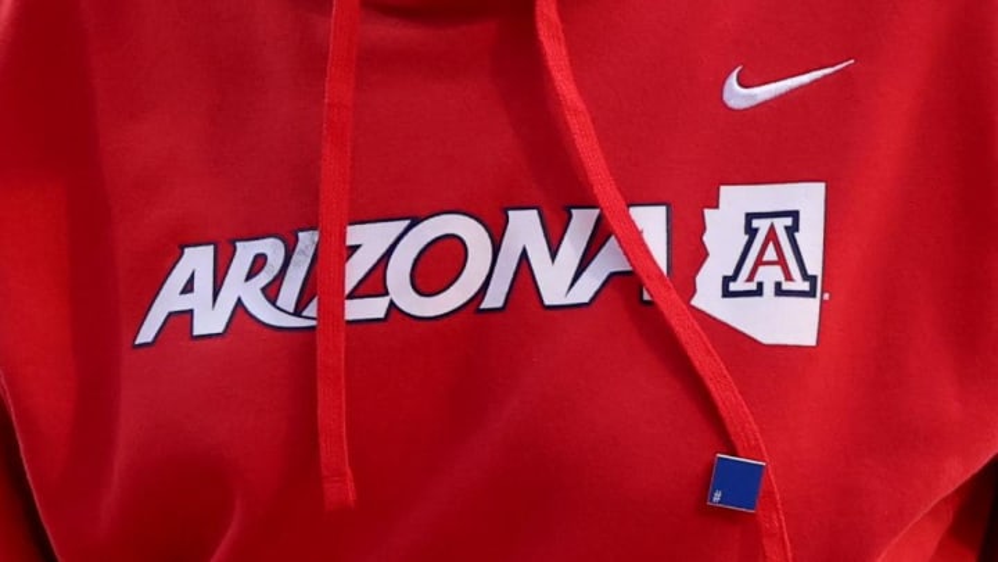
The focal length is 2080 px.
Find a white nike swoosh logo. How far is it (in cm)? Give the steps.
Pixel: (771, 88)
Edge pixels: (724, 97), (854, 61)
Apparent size = sqrt((854 - 724)^2 + (97 - 61)^2) = 135 px
Real size: about 5.5 cm
Depth = focal length * real size / apparent size = 2080 * 5.5 / 135 = 84.7 cm
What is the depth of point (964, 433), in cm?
83.9
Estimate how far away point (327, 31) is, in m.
0.88
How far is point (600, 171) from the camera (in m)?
0.84
